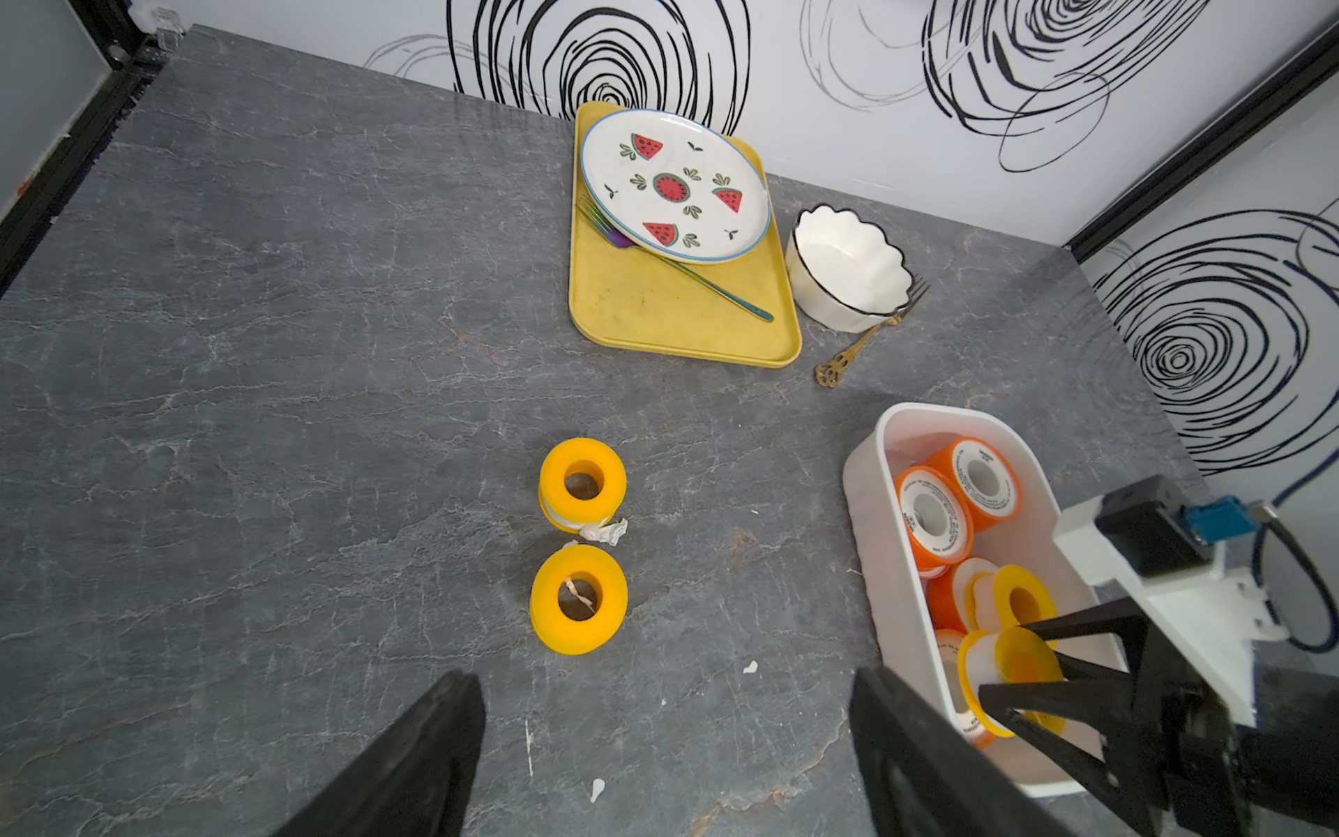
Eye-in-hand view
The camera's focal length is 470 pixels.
Always grabbing the leftmost remaining item in view, which of the yellow-topped spool located at (x=583, y=457) or the orange spool located at (x=978, y=472) gets picked second?
=> the orange spool
When adding a border on one side to centre the white storage box located at (x=918, y=428), which side gets the border, left or right?
=> right
If this photo were flipped left-to-right, on which side would the white storage box located at (x=918, y=428) appear, left or right?
=> left
Of the two upright gridlines in a rule-of-thirds overlay, which one, right or left, is more distant from the orange spool located at (x=978, y=472)?
=> left
